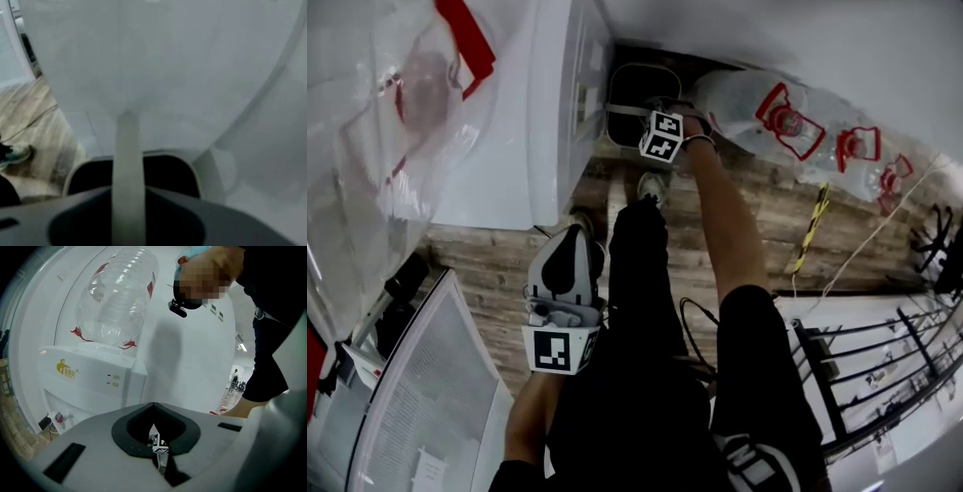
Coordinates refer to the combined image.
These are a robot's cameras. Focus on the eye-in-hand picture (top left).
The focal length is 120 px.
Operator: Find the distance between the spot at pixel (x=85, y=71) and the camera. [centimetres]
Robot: 9.5 centimetres
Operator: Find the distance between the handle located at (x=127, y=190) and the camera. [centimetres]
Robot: 7.6 centimetres
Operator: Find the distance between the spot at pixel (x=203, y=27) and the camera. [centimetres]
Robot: 8.3 centimetres
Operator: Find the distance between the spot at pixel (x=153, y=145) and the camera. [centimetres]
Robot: 20.2 centimetres
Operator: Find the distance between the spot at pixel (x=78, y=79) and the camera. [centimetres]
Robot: 9.9 centimetres
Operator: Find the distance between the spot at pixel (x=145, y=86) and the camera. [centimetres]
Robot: 12.1 centimetres
